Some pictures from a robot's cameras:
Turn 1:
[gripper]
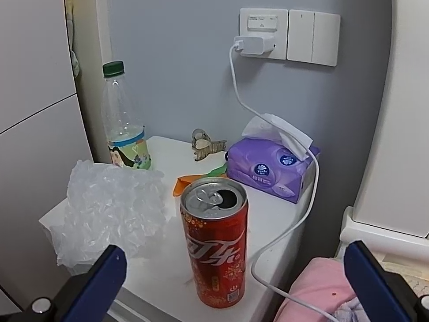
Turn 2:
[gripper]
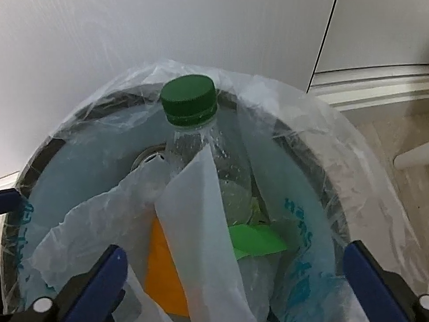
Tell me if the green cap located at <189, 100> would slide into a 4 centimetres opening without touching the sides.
yes

